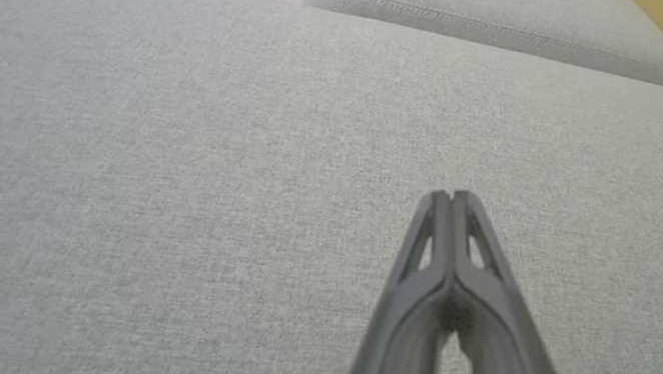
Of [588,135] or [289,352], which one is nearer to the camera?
[289,352]

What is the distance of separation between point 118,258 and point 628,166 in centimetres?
29.0

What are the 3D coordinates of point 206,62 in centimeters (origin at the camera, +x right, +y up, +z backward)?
(-7.7, 7.9, -33.2)

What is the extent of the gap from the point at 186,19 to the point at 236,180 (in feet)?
0.609

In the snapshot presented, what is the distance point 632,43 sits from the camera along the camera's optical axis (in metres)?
0.609

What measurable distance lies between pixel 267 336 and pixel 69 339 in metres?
0.065

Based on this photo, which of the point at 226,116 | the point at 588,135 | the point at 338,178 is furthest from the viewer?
the point at 588,135

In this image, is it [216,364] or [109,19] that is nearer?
[216,364]

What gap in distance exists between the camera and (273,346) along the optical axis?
194 mm

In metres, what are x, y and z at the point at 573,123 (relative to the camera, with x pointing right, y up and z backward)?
(0.173, 0.045, -0.326)

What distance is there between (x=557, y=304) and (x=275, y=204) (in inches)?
5.47

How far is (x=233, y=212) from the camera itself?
237mm

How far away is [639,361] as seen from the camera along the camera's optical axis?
19.4cm

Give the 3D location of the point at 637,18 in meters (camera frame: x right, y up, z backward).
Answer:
(0.474, 0.266, -0.674)

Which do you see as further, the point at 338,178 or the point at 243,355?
the point at 338,178

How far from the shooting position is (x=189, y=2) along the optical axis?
0.410 metres

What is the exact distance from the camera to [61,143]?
26.2cm

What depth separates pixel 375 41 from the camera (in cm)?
39.6

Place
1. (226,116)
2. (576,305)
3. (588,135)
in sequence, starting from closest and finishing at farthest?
(576,305) < (226,116) < (588,135)

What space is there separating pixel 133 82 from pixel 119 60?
0.028 metres

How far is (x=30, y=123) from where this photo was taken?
0.271 m

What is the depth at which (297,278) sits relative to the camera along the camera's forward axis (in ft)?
0.703

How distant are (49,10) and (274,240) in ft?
0.857
